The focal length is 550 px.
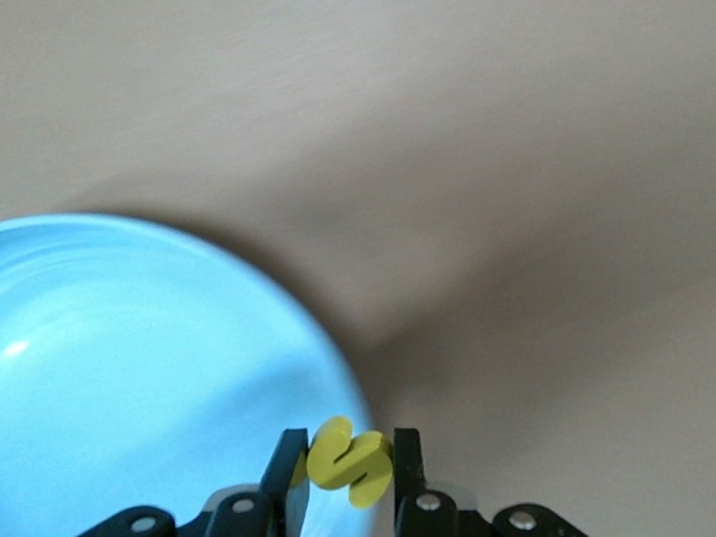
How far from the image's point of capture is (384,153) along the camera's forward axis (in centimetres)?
19.7

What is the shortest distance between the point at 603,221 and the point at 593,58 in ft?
0.193

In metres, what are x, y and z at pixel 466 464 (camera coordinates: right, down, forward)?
(0.046, 0.082, 0.229)

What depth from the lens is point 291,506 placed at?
0.141m

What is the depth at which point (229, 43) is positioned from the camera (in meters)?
0.190

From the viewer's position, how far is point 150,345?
0.702ft

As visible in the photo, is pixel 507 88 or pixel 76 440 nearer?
pixel 507 88

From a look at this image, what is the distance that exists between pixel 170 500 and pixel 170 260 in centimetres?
10.6

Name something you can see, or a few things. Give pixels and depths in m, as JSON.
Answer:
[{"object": "blue plate", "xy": [96, 389], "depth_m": 0.220}]

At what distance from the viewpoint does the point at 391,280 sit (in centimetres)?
20.9

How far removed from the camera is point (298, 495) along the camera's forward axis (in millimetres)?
150

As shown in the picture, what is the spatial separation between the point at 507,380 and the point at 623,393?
48 mm

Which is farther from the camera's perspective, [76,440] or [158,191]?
[76,440]

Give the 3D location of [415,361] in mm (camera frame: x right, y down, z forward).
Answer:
(23, 37, 218)

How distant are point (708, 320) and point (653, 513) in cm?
8.9

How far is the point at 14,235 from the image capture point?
188 mm

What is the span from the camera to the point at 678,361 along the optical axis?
0.214m
